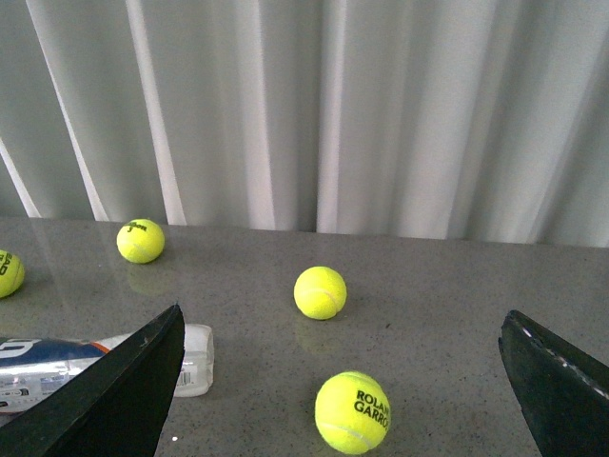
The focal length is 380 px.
Measured from the camera, the farther of the point at (231,368) and the point at (480,255) is the point at (480,255).
The straight-line distance between the point at (304,134) and the point at (203,166) is nineteen centimetres.
The point at (137,79) and the point at (447,122) sit about forty-nine centimetres from each other.
The segment joining the point at (480,255) and the point at (509,339) has a length of sixty centimetres.
Along the camera's viewing axis, the point at (137,79) is fifty-nine centimetres out.
From the viewpoint of this photo, the point at (304,134) is sixty-four centimetres away.
From the lens, the point at (203,166) is about sixty-six centimetres away.
The point at (509,339) sits ten centimetres from the camera.
